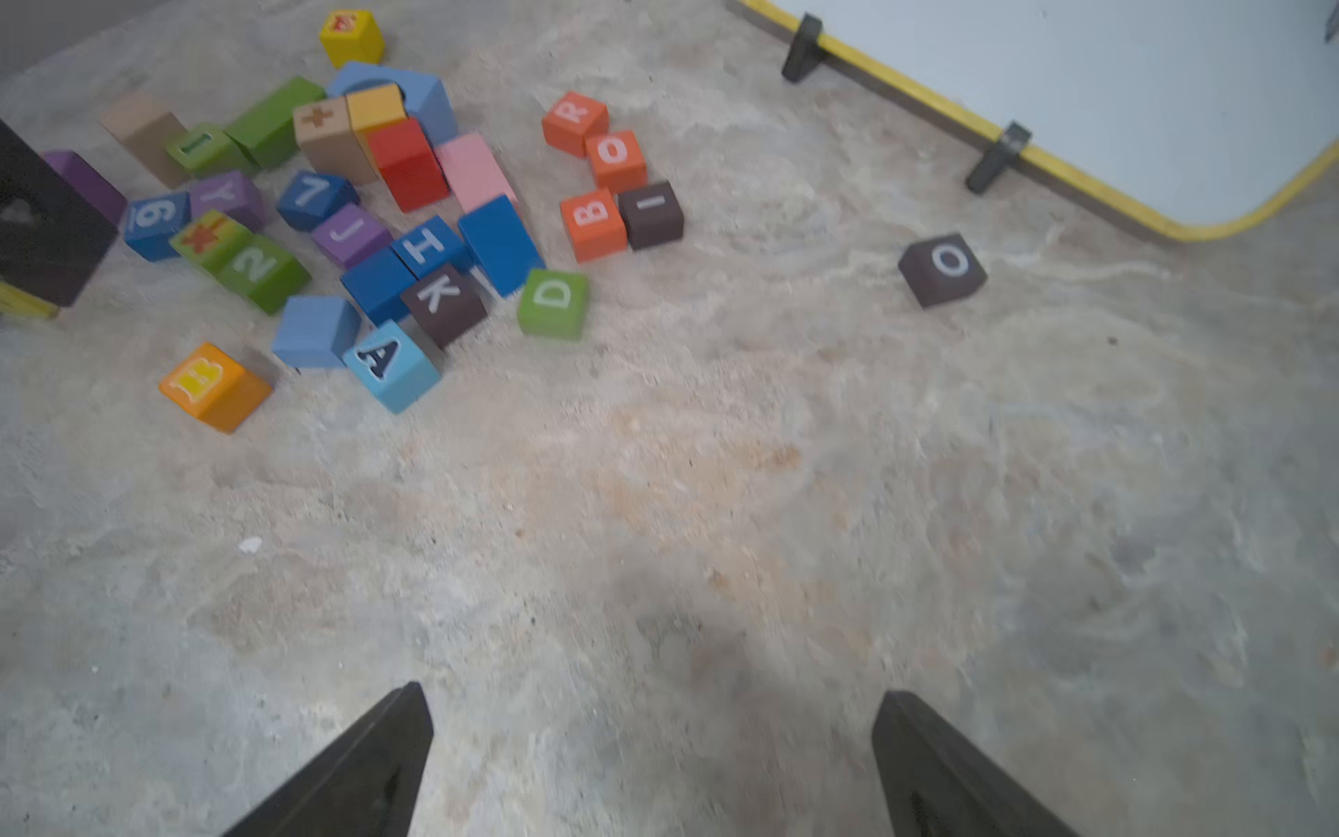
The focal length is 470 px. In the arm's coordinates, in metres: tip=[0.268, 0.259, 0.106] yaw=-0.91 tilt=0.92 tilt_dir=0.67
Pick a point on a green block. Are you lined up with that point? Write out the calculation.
Green block: at (551, 312)
Going straight down, the gripper lands at: (655, 703)
Offset right in the picture ≈ -0.054 m
Offset up in the picture ≈ 0.165 m
Picture right, in the arm's axes = (cos(yaw), sin(yaw)) = (cos(-0.91), sin(-0.91)) = (0.614, -0.790)
Picture up, in the arm's axes = (-sin(yaw), cos(yaw)) = (0.790, 0.614)
Move = offset right × picture right + offset up × picture up = -0.054 × (0.614, -0.790) + 0.165 × (0.790, 0.614) = (0.097, 0.144) m
New position = tip + move = (0.268, 0.259) + (0.097, 0.144) = (0.365, 0.403) m
Length of the move = √(0.097² + 0.144²) = 0.174 m
Lined up (within 0.02 m)? 0.174 ≥ 0.02, so no
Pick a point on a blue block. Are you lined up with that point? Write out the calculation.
Blue block: at (495, 234)
Going straight down, the gripper lands at: (655, 703)
Offset right in the picture ≈ -0.086 m
Offset up in the picture ≈ 0.207 m
Picture right, in the arm's axes = (cos(yaw), sin(yaw)) = (cos(-0.91), sin(-0.91)) = (0.614, -0.790)
Picture up, in the arm's axes = (-sin(yaw), cos(yaw)) = (0.790, 0.614)
Move = offset right × picture right + offset up × picture up = -0.086 × (0.614, -0.790) + 0.207 × (0.790, 0.614) = (0.111, 0.195) m
New position = tip + move = (0.268, 0.259) + (0.111, 0.195) = (0.379, 0.454) m
Length of the move = √(0.111² + 0.195²) = 0.224 m
Lined up (within 0.02 m)? 0.224 ≥ 0.02, so no
